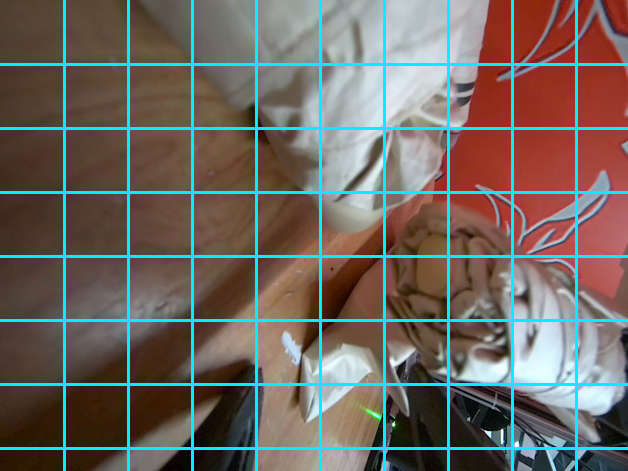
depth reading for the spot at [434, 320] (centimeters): 10.0
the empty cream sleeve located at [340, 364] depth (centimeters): 14.2
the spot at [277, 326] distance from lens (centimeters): 10.6
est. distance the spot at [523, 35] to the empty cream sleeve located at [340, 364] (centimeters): 47.7
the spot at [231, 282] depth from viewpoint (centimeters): 8.1
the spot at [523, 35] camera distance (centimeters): 34.4
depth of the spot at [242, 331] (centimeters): 8.9
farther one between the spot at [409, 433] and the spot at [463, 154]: spot at [463, 154]
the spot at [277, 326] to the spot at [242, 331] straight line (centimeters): 2.0
